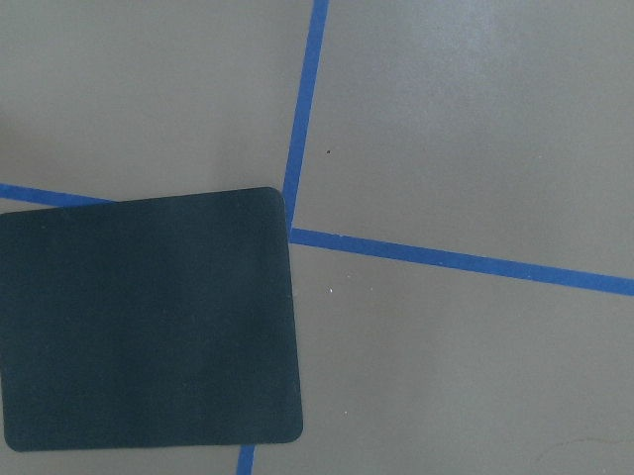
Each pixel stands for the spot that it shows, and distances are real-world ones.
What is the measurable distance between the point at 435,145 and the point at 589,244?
11.1 centimetres

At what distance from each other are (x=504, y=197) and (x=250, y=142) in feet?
0.544

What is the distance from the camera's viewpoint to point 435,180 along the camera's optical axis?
11.34 inches

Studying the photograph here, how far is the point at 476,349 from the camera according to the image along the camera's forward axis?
28.4 cm

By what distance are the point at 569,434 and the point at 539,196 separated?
0.482 feet

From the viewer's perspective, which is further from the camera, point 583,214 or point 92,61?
point 92,61

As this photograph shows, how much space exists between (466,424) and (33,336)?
0.957 feet

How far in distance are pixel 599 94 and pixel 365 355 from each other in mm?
217

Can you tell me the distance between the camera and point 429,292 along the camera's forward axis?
11.30 inches

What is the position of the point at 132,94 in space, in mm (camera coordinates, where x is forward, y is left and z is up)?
(310, 126, 96)

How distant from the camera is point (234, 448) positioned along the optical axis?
29.7 centimetres

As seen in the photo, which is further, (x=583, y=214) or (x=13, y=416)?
(x=13, y=416)

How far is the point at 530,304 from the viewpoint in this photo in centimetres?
28.1

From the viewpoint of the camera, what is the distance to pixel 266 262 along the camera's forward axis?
0.296 meters

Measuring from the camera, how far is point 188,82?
1.004ft

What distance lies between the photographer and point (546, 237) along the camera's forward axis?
281 millimetres

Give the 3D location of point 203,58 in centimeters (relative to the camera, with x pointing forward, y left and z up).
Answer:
(30.5, 7.6, 11.9)

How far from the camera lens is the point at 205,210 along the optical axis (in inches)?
11.85

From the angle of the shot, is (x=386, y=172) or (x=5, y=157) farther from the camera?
(x=5, y=157)

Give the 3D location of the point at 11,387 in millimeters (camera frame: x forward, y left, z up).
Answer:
(312, 210, -104)

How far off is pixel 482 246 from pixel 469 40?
0.131 metres
